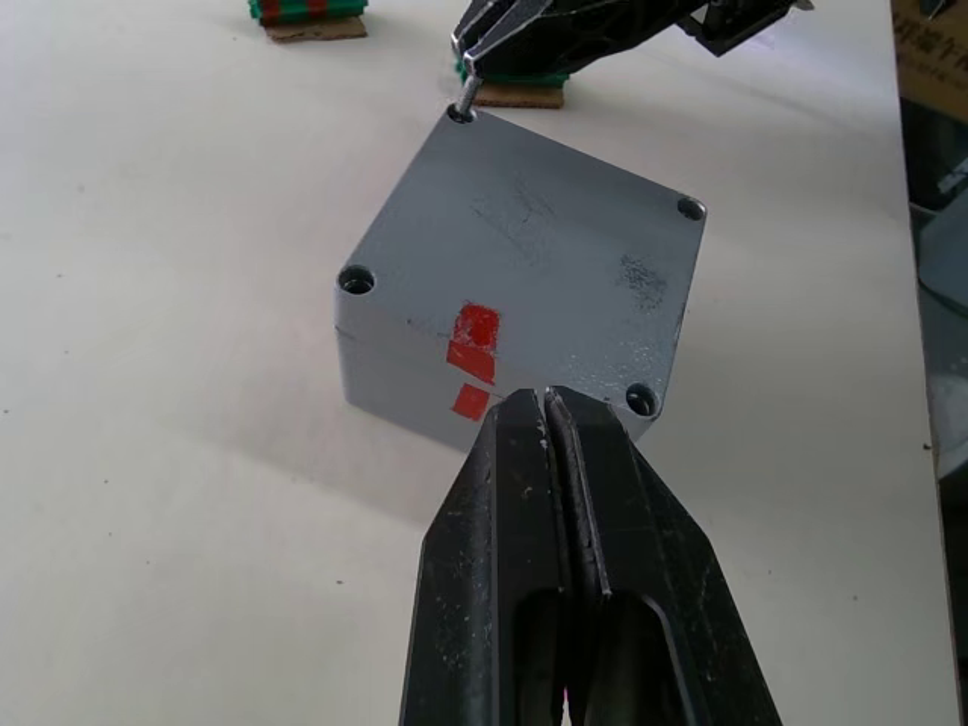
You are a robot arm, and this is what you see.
- gripper aperture needed for the grey box?
[A] 15.9 cm
[B] 7.6 cm
- [B] 7.6 cm
